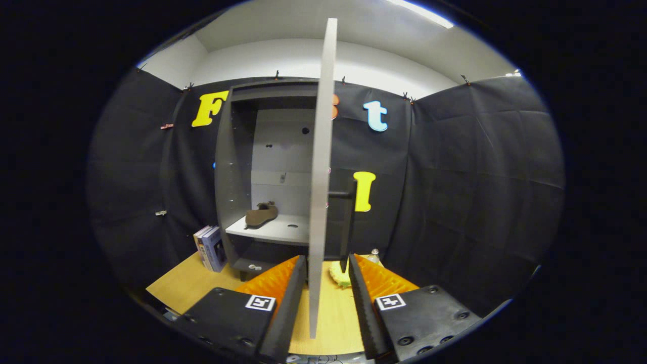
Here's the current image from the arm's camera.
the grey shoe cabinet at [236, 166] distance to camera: 602 mm
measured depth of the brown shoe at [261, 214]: 604 mm
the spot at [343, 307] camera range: 505 mm
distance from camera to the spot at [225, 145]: 492 mm
